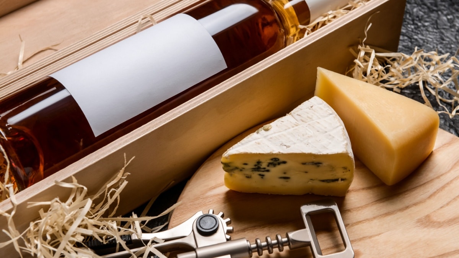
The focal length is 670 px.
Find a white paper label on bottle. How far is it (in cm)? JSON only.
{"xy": [142, 71], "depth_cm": 50.8}
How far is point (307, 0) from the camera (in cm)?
55.2
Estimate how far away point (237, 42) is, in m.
0.541
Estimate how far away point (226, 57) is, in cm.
53.7
